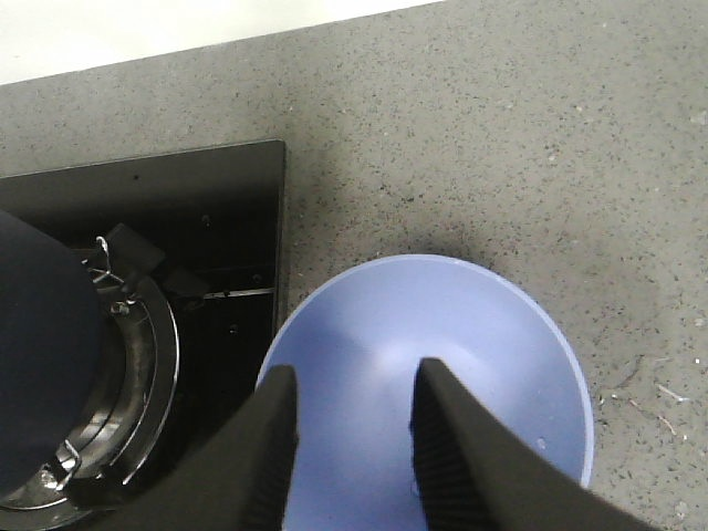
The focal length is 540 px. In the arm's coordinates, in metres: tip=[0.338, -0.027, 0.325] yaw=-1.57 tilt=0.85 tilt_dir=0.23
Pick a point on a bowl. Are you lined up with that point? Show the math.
Bowl: pixel (371, 354)
Where the gripper would land if it went straight down: (454, 471)
Offset right in the image ≈ -0.039 m
Offset up in the image ≈ 0.063 m
Image right, in the arm's axes = (cos(yaw), sin(yaw)) = (cos(-1.57), sin(-1.57)) = (0.001, -1.000)
Image up, in the arm's axes = (-sin(yaw), cos(yaw)) = (1.000, 0.001)
Move = offset right × image right + offset up × image up = -0.039 × (0.001, -1.000) + 0.063 × (1.000, 0.001) = (0.063, 0.039) m
Target = tip + move = (0.338, -0.027) + (0.063, 0.039) = (0.401, 0.012) m
Distance to move = √(0.063² + 0.039²) = 0.074 m
Lined up (within 0.02 m)? 0.074 ≥ 0.02, so no
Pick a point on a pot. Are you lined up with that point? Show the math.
Pot: pixel (44, 354)
Where the gripper would land if it went straight down: (454, 471)
Offset right in the image ≈ -0.173 m
Offset up in the image ≈ 0.052 m
Image right, in the arm's axes = (cos(yaw), sin(yaw)) = (cos(-1.57), sin(-1.57)) = (0.001, -1.000)
Image up, in the arm's axes = (-sin(yaw), cos(yaw)) = (1.000, 0.001)
Move = offset right × image right + offset up × image up = -0.173 × (0.001, -1.000) + 0.052 × (1.000, 0.001) = (0.052, 0.173) m
Target = tip + move = (0.338, -0.027) + (0.052, 0.173) = (0.390, 0.146) m
Distance to move = √(0.052² + 0.173²) = 0.181 m
Lined up (within 0.02 m)? 0.181 ≥ 0.02, so no
